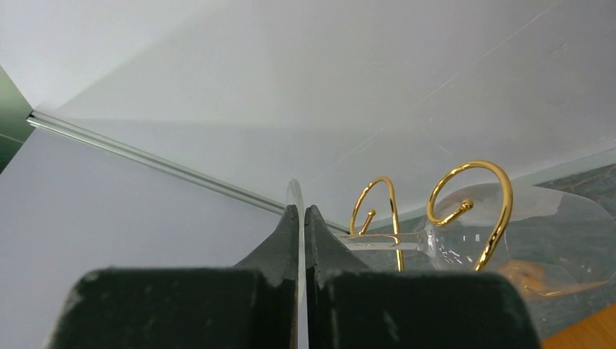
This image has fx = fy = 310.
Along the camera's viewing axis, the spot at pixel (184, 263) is 843mm out.
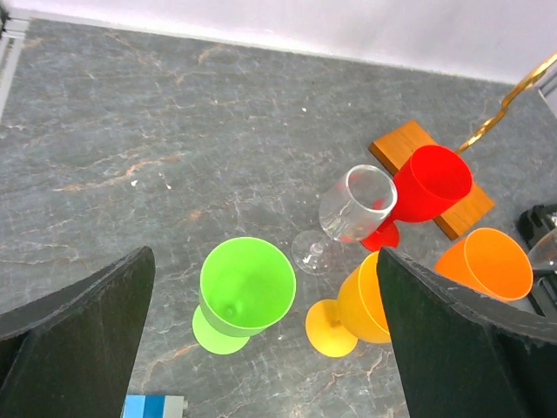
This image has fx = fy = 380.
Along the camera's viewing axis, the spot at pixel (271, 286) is 363mm out.
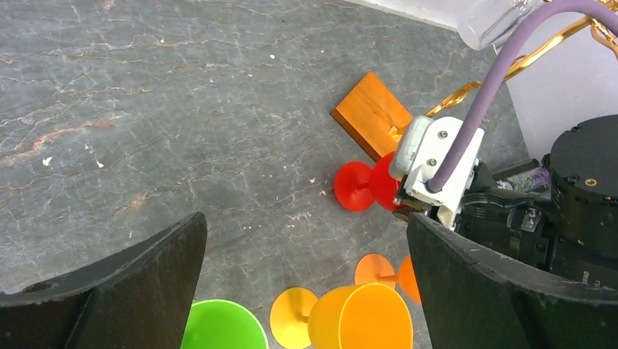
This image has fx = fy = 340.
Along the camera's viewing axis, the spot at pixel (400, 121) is 588mm out.
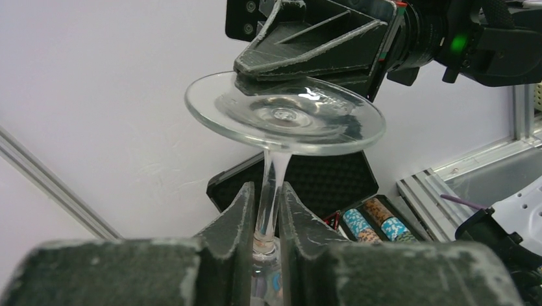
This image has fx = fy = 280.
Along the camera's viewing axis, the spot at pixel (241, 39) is 248mm out.
